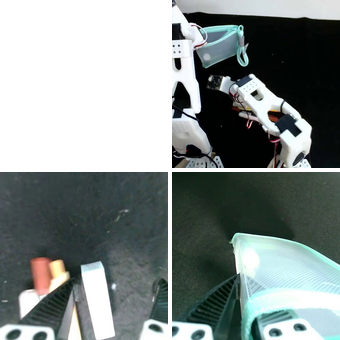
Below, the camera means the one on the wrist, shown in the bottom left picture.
<question>Camera distance of the white block @ [97, 302], in cm?</question>
<answer>13.0 cm</answer>
<question>So is the red stick @ [40, 271] further from the camera than 20 cm, would you say? (Y/N)</question>
<answer>N</answer>
<question>i need the depth for point [110, 299]
(in cm)</question>
<answer>14.9 cm</answer>
<question>Camera-to-tan stick @ [57, 267] range, in cm?</question>
<answer>12.7 cm</answer>
<question>Say which is more distant from the camera: point [99, 203] or point [136, 281].</question>
<answer>point [136, 281]</answer>
<question>What's the distance to point [93, 280] from the camera position, in cm?</question>
<answer>12.4 cm</answer>
<question>Estimate, in the real 3D scene, the distance from the red stick @ [40, 271] to point [110, 299]. (in cm)</question>
<answer>7.0 cm</answer>
